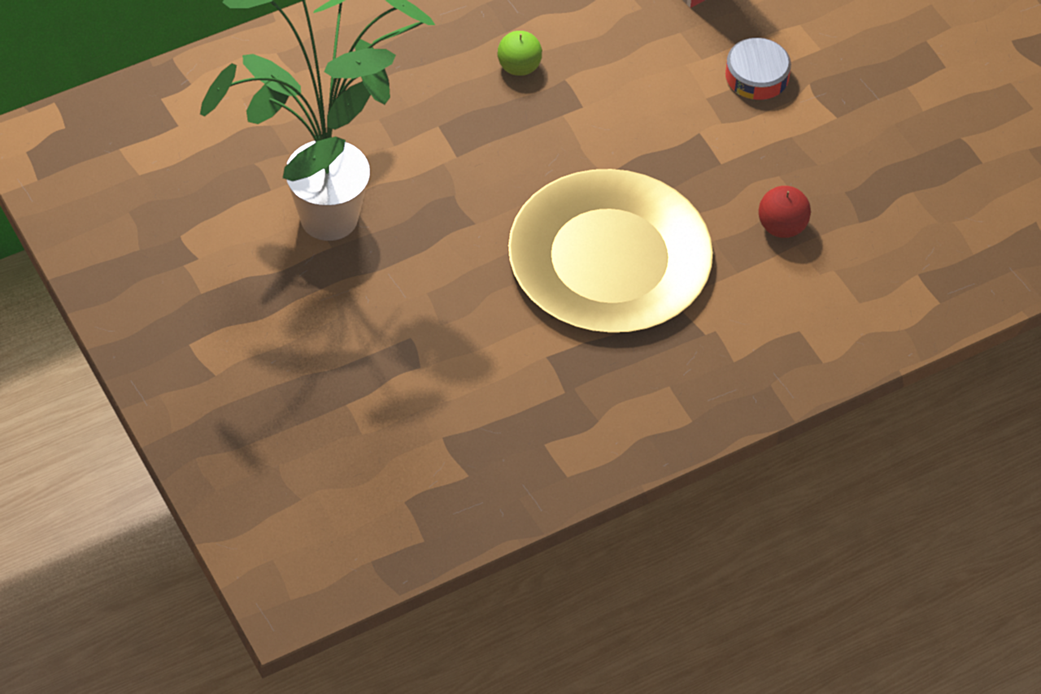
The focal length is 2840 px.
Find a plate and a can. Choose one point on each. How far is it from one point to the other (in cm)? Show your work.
Plate: at (611, 250), depth ≈ 361.2 cm
Can: at (758, 68), depth ≈ 375.4 cm
Offset across the image ≈ 31.6 cm
Depth offset = 375.4 − 361.2 = 14.2 cm
Distance = √(offset across the image² + depth offset²) = √(31.6² + 14.2²) = 34.6 cm
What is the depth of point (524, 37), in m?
3.746
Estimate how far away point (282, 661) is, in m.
3.274
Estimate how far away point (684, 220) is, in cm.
363.2
